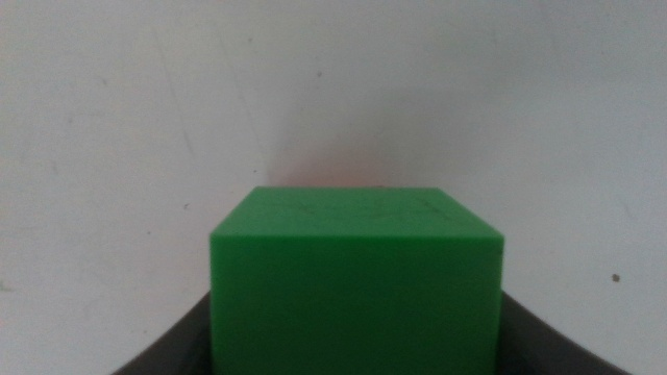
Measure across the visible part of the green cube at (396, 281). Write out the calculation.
True size: about 5.6 cm
Edge pixels: (212, 281), (499, 281)
Size in the image = 499 - 212 = 287 px
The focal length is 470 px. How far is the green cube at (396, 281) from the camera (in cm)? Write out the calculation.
Distance from the camera = focal length * true size / size in the image = 470 * 5.6 / 287 = 9.2 cm
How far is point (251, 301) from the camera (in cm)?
9.0
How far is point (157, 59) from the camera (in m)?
0.183
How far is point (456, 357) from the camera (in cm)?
9.4
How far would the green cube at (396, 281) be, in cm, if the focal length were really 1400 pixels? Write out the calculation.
Distance from the camera = focal length * true size / size in the image = 1400 * 5.6 / 287 = 27.3 cm
